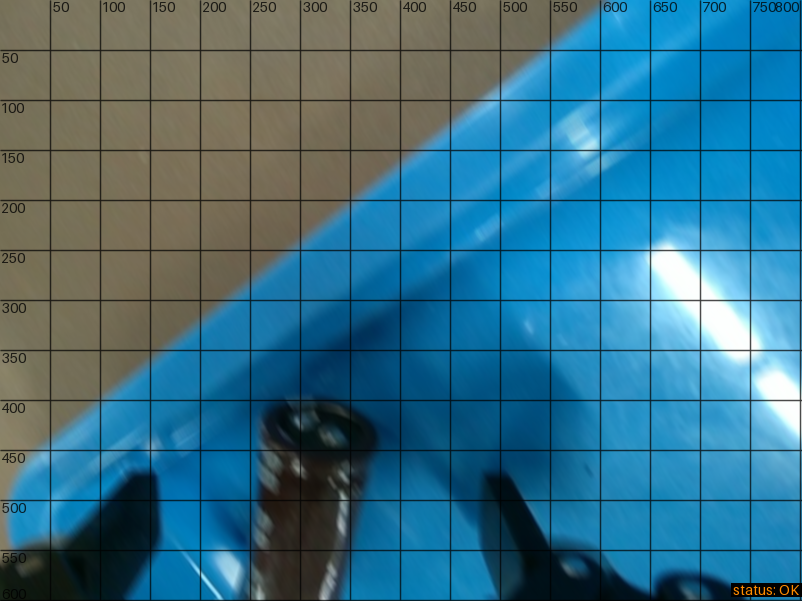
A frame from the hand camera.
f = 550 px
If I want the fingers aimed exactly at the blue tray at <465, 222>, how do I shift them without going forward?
Right 3.2 centimetres and up 8.2 centimetres.
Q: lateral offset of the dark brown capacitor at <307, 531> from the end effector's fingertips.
Left 0.1 centimetres.
